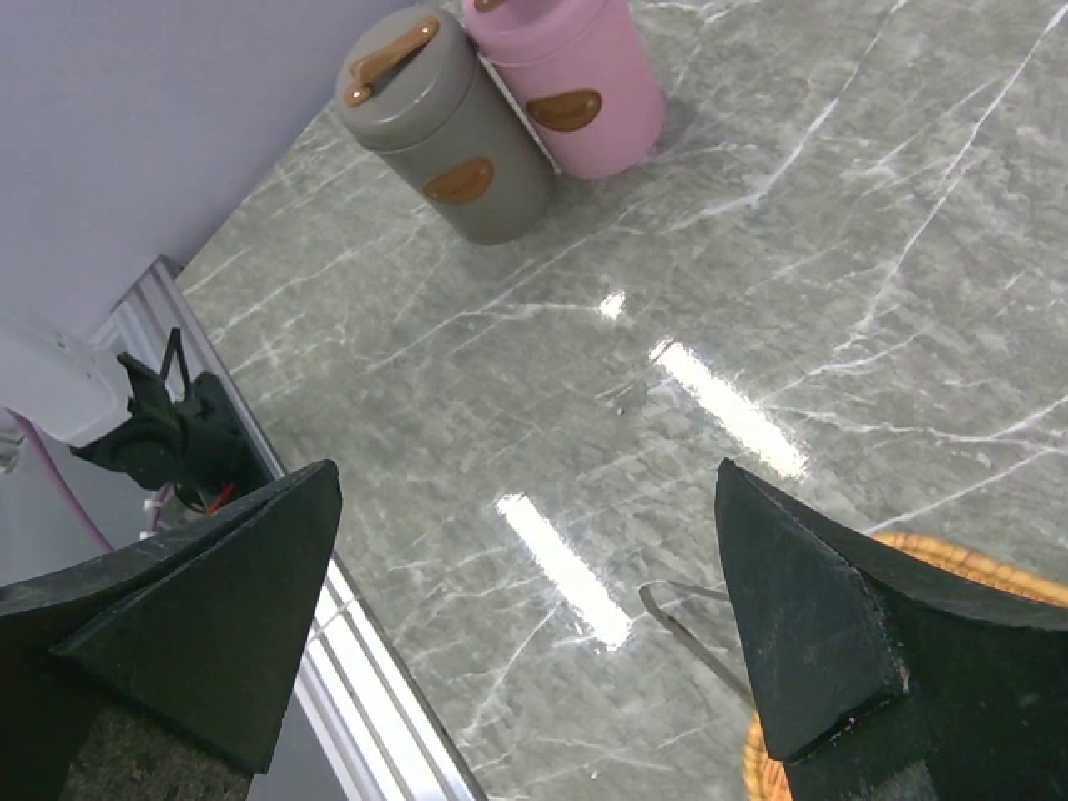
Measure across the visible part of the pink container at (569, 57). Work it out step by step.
Physical span ≈ 10.1 cm
Edges: (514, 96), (643, 47)
Apparent span = √((643 − 514)² + (96 − 47)²) = 138 px
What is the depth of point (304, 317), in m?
0.651
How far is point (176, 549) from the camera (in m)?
0.092
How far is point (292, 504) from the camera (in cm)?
12.3
